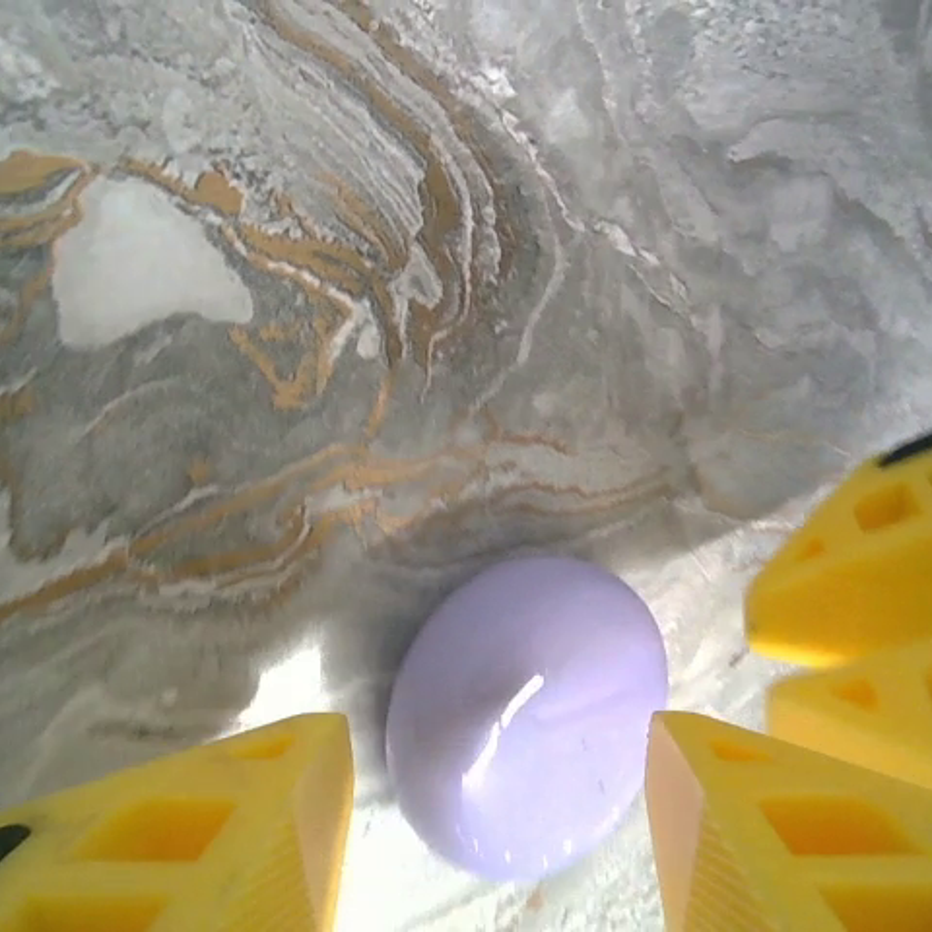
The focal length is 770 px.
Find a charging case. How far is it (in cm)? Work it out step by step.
Location: (527, 715)
Edge pixels: (476, 874), (568, 560)
Size in the image = √((568 - 476)² + (874 - 560)²) = 327 px
True size ≈ 4.7 cm
Depth = focal length × true size / size in the image = 770 × 4.7 / 327 = 11.1 cm
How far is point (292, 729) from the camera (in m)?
0.083
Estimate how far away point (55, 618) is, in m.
0.085
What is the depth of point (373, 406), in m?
0.106
